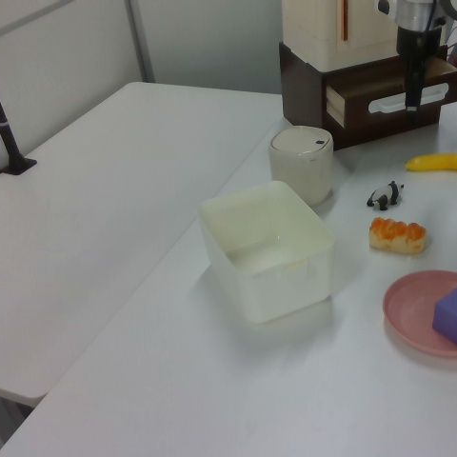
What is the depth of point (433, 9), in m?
0.942
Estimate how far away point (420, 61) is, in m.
1.012
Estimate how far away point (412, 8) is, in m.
0.946
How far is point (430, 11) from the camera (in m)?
0.945
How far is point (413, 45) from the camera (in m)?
0.995
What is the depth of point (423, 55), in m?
1.005
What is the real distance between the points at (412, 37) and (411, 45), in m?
0.014
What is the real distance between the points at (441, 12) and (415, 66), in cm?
9.9
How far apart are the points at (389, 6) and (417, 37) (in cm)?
7.2
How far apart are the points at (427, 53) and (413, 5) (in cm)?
9.5
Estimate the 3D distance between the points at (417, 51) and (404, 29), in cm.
4.5
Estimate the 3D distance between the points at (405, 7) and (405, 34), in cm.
5.1
